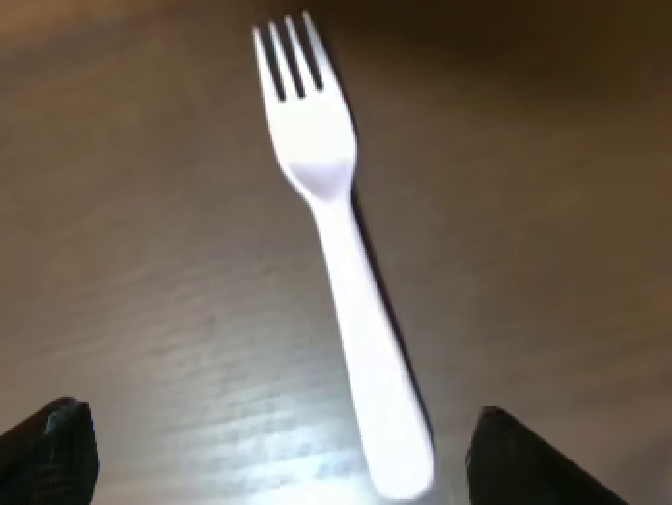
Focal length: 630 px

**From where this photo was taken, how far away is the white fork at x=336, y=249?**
208mm

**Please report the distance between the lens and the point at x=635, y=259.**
208mm

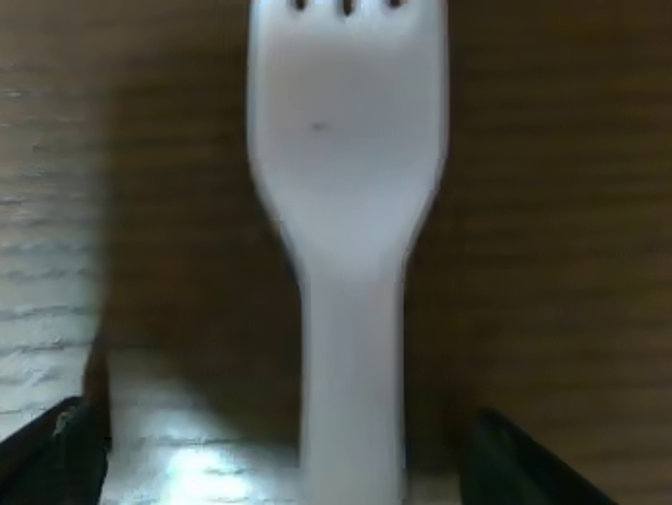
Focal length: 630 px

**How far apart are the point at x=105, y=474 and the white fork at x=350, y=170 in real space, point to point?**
63mm

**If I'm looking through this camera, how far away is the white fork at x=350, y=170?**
85mm

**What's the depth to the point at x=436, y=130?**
86mm

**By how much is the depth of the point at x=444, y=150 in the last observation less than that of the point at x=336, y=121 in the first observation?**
109mm

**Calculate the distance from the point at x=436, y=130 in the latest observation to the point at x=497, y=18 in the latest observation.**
17mm

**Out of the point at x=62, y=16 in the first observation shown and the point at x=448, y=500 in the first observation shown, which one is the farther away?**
the point at x=448, y=500 in the first observation shown

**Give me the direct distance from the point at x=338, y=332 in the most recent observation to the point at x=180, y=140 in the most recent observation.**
36mm

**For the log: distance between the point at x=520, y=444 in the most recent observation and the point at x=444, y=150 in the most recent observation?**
40mm

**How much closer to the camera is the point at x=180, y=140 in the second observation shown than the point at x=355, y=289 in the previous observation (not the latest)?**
123mm

